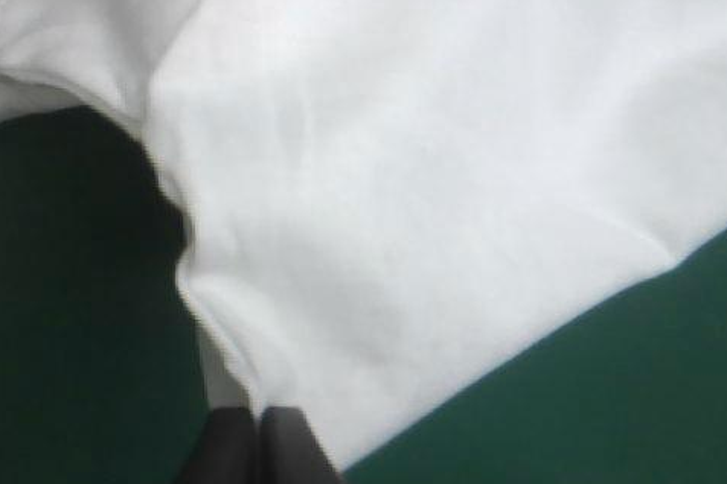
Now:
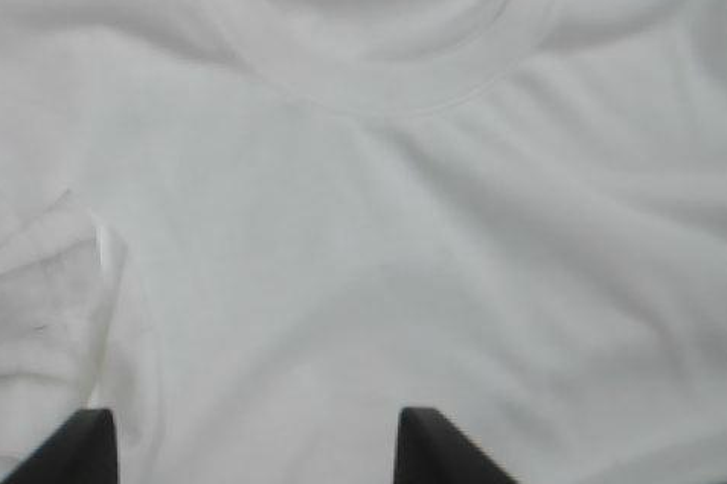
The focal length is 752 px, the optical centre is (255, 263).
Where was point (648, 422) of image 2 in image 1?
out of view
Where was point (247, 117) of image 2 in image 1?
out of view
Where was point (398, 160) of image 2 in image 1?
out of view
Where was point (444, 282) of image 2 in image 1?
out of view
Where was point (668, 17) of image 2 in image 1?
out of view
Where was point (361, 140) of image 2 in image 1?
out of view
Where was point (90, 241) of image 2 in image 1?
out of view
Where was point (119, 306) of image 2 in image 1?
out of view
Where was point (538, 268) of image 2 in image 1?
out of view
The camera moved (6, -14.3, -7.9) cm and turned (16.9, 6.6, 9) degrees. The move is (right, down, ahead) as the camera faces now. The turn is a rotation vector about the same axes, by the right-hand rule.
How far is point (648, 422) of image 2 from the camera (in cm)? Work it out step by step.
Same point in image 1: out of view, so can't triangulate
Depth ≈ 34.3 cm
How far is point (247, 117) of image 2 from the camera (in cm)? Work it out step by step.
Same point in image 1: out of view, so can't triangulate
Depth ≈ 29.5 cm
